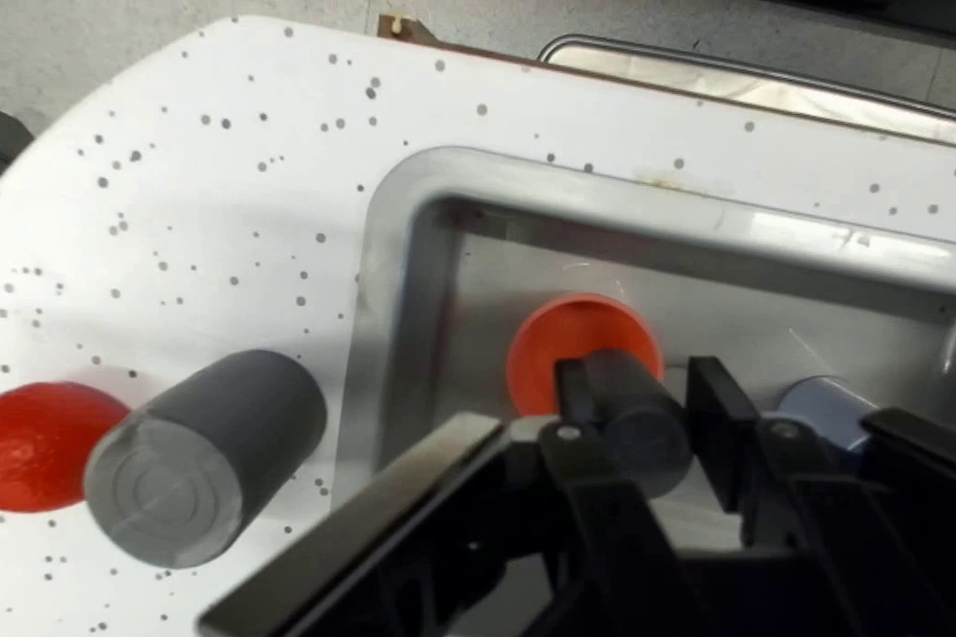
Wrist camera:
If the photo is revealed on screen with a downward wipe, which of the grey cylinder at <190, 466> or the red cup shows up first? the red cup
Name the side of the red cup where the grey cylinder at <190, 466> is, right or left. left
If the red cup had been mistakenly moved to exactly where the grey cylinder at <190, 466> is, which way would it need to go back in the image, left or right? right
